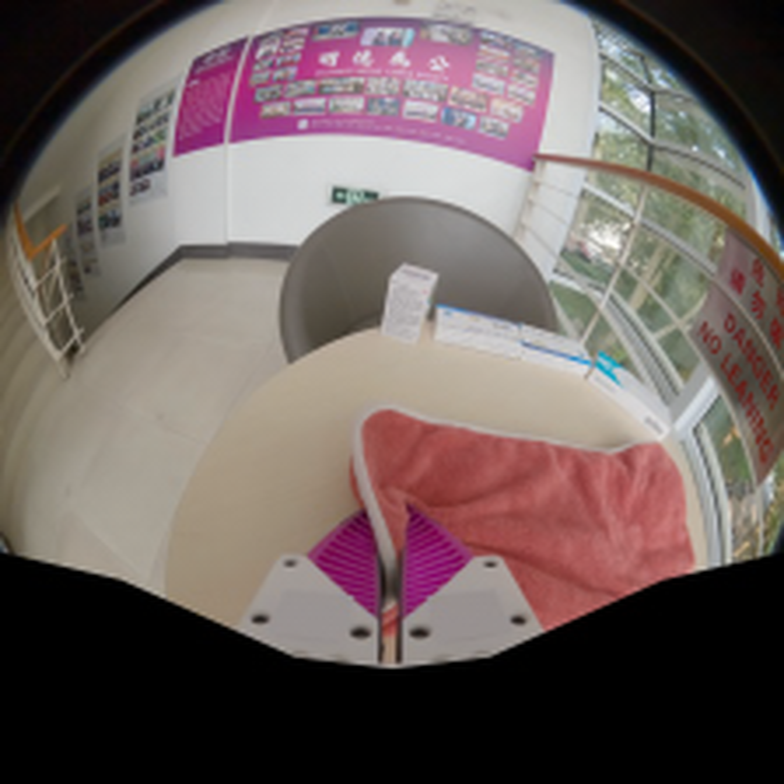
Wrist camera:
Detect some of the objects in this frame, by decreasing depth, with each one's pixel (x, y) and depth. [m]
green exit sign: [341, 194]; 1.799 m
gray chair: [337, 281]; 0.820 m
white box: [544, 348]; 0.356 m
white box: [460, 327]; 0.355 m
white box: [614, 379]; 0.334 m
white box: [411, 288]; 0.302 m

